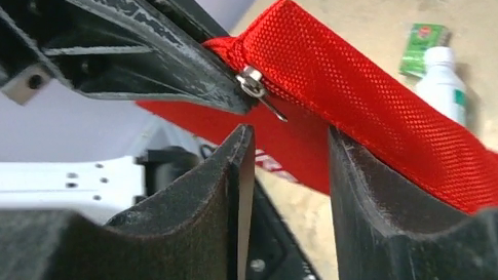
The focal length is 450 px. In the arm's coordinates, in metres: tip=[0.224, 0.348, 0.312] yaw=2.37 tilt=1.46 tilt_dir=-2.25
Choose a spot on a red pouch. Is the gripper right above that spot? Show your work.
Red pouch: pixel (331, 88)
Spot straight below the gripper: (291, 131)
Offset right in the picture ≈ 0.028 m
Offset up in the picture ≈ 0.000 m
Picture right, in the arm's axes = (cos(yaw), sin(yaw)) = (cos(2.37), sin(2.37)) = (-0.717, 0.697)
Picture up, in the arm's axes = (-sin(yaw), cos(yaw)) = (-0.697, -0.717)
Move = offset right · picture right + offset up · picture up = 0.028 · (-0.717, 0.697) + 0.000 · (-0.697, -0.717) = (-0.020, 0.020) m
New position = tip + move = (0.224, 0.348) + (-0.020, 0.020) = (0.204, 0.368) m
Length of the move = √((-0.020)² + 0.020²) = 0.028 m
Lined up (within 0.02 m)? 0.028 ≥ 0.02, so no
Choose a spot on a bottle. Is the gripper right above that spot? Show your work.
Bottle: pixel (439, 88)
Spot straight below the gripper: (291, 131)
Offset right in the picture ≈ -0.035 m (as if seen from straight overhead; perspective puts the point's pixel right of the landing spot)
Offset up in the picture ≈ 0.142 m
Picture right, in the arm's axes = (cos(yaw), sin(yaw)) = (cos(2.37), sin(2.37)) = (-0.717, 0.697)
Picture up, in the arm's axes = (-sin(yaw), cos(yaw)) = (-0.697, -0.717)
Move = offset right · picture right + offset up · picture up = -0.035 · (-0.717, 0.697) + 0.142 · (-0.697, -0.717) = (-0.074, -0.126) m
New position = tip + move = (0.224, 0.348) + (-0.074, -0.126) = (0.150, 0.222) m
Length of the move = √((-0.074)² + (-0.126)²) = 0.146 m
Lined up (within 0.02 m)? 0.146 ≥ 0.02, so no
